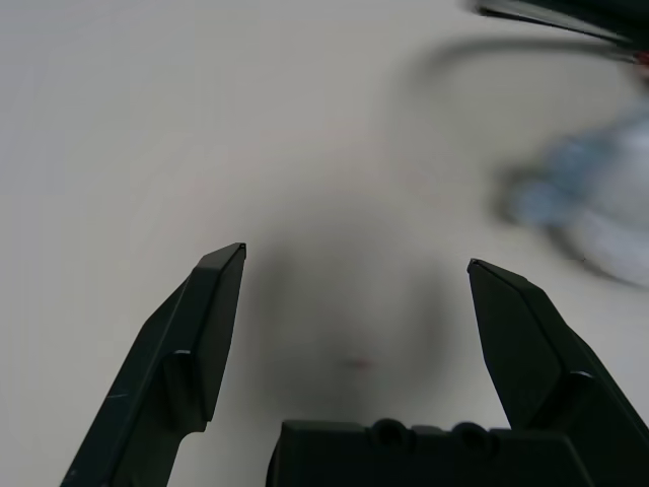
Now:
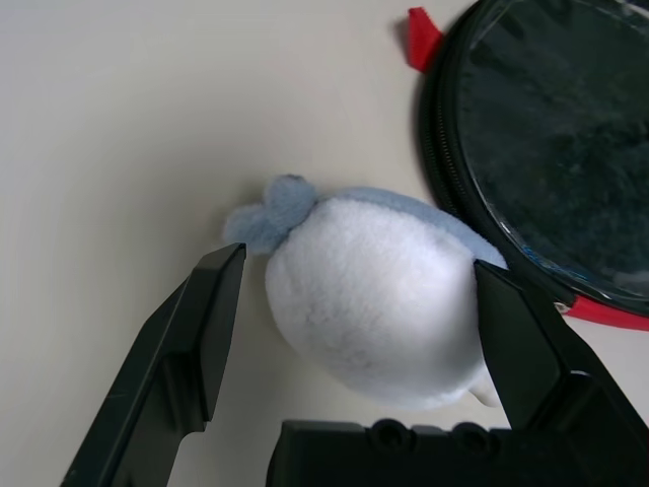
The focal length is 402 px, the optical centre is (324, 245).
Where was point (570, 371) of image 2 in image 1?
on the gripper
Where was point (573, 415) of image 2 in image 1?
on the gripper
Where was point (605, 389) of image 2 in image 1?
on the gripper
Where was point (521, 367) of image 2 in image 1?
on the gripper
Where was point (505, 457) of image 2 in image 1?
on the gripper
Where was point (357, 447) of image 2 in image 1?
on the gripper
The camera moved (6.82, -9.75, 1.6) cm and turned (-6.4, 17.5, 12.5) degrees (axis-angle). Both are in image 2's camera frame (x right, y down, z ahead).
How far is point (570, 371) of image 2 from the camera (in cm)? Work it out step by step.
Same point in image 1: it moves with the camera, so can't triangulate
Depth by eye ≈ 7.7 cm
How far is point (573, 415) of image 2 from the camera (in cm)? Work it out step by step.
Same point in image 1: it moves with the camera, so can't triangulate
Depth by eye ≈ 8.1 cm
